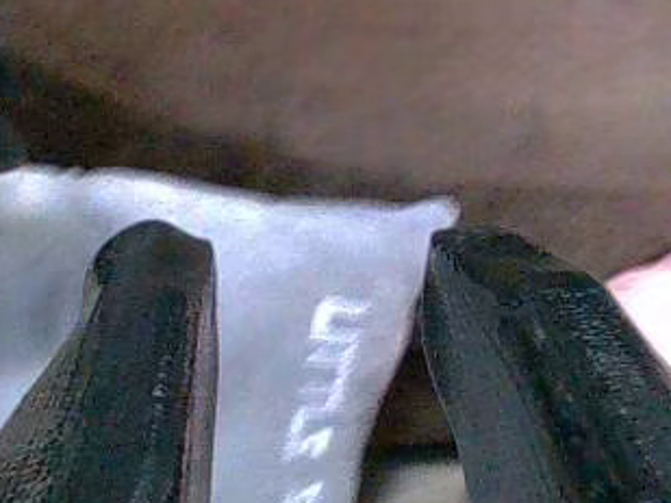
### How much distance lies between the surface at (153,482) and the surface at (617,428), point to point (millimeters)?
Around 33 millimeters.

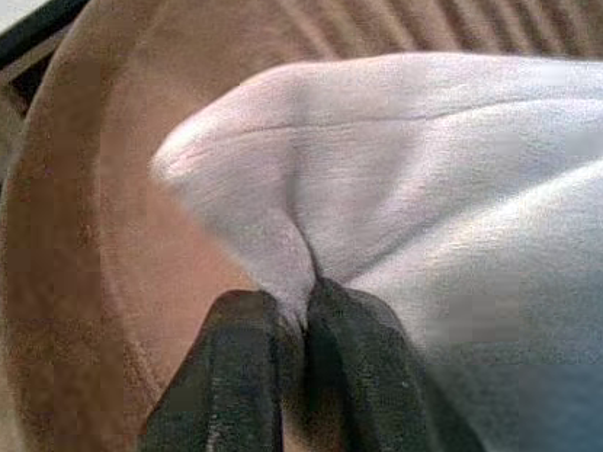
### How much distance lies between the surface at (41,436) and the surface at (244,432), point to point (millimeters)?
Around 278 millimeters.

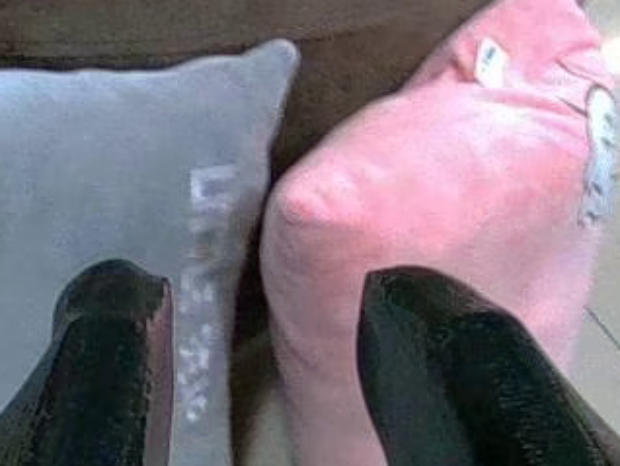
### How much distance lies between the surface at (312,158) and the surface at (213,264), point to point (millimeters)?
Around 69 millimeters.

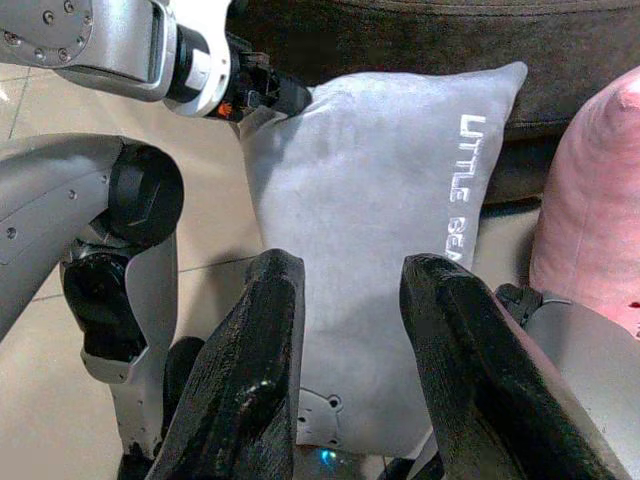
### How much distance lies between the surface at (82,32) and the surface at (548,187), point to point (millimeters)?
Around 387 millimeters.

